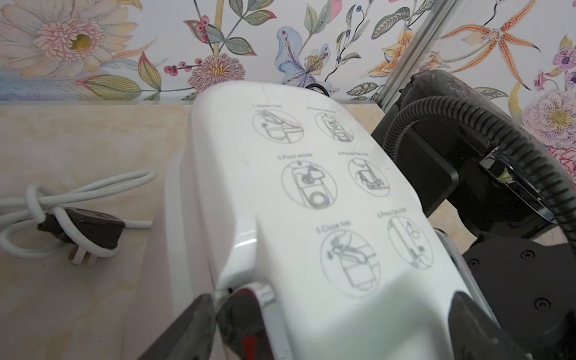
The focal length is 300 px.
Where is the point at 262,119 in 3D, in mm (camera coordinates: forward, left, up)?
(135, 11, 26)

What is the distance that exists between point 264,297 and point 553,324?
0.403 feet

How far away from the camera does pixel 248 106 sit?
13.8cm

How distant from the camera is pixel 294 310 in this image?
86 millimetres

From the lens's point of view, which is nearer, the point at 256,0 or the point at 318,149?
the point at 318,149

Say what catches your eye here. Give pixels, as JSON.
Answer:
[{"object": "coiled power cord", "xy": [60, 223]}]

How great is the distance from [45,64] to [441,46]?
71.9 centimetres

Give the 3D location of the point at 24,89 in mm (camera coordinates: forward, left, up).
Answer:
(399, 307, 104)

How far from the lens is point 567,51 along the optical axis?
46.5cm

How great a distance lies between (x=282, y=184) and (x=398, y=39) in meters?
0.668

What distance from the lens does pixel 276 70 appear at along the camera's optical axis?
1.805ft

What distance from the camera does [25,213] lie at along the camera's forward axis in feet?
1.037

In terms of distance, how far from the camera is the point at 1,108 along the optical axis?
1.219 feet

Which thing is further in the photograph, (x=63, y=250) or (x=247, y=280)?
(x=63, y=250)

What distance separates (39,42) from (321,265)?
42.8 centimetres

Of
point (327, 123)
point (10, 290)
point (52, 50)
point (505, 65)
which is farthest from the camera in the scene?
point (505, 65)

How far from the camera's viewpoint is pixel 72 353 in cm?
26.9

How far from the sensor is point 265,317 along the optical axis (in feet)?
0.281
